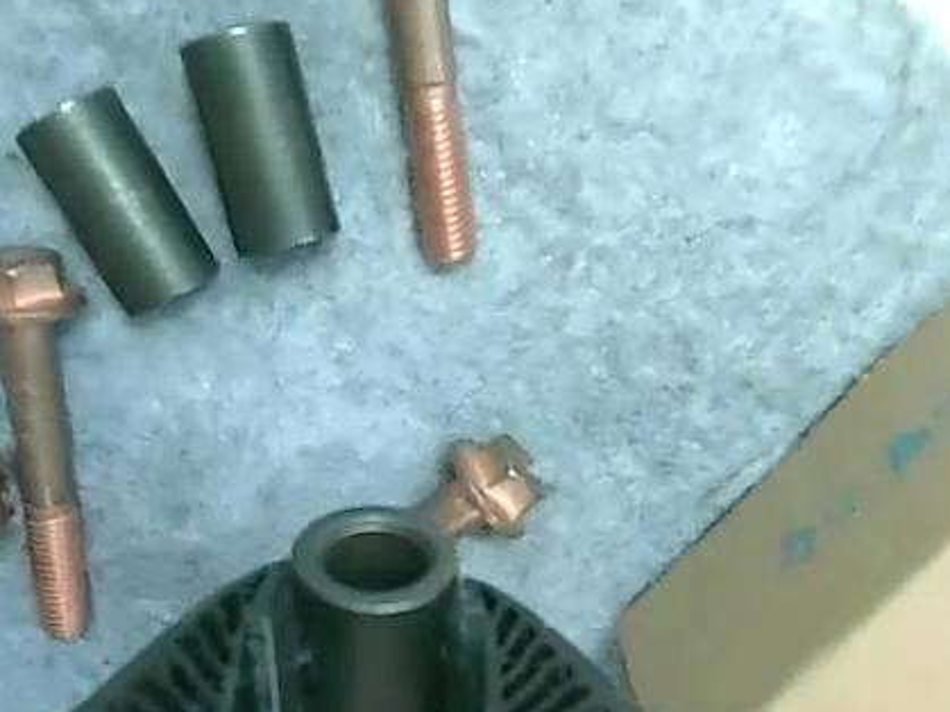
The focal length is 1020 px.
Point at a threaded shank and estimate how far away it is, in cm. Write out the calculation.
Location: (436, 128)
Edge pixels: (431, 85), (451, 263)
Size in pixels = √((451 − 431)² + (263 − 85)²) = 179 px
Real size ≈ 2.9 cm
Depth = focal length × real size ÷ size in pixels = 1020 × 2.9 ÷ 179 = 16.5 cm
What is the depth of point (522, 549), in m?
0.196
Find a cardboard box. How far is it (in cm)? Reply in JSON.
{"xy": [803, 649], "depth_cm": 14.9}
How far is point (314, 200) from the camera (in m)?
0.163
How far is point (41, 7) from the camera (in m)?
0.165
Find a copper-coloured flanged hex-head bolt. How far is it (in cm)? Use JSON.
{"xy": [23, 295], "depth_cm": 16.6}
